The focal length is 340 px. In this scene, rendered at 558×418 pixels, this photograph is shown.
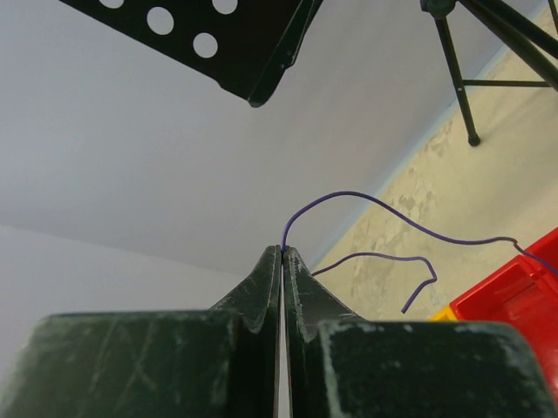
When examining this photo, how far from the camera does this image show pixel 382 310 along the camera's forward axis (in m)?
0.697

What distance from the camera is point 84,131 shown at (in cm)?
63.0

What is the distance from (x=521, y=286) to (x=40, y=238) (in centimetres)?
90.8

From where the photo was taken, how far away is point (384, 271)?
0.721 m

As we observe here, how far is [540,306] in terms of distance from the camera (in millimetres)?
459

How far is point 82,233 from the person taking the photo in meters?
0.786

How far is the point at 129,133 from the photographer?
648 mm

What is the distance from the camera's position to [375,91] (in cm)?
66.7

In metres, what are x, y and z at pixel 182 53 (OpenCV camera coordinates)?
(-0.098, -0.153, 0.323)

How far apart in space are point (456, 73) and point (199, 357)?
21.33 inches

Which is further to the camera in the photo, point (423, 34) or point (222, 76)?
point (423, 34)

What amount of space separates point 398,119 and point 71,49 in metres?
0.605

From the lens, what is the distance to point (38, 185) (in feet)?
2.256

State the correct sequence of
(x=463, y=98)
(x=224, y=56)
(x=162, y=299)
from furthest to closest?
1. (x=162, y=299)
2. (x=463, y=98)
3. (x=224, y=56)

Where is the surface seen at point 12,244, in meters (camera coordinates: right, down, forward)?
(-0.567, 0.062, 0.702)

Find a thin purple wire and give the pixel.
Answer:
(366, 197)

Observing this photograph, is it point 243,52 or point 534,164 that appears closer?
point 243,52

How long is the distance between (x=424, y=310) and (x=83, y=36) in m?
0.731
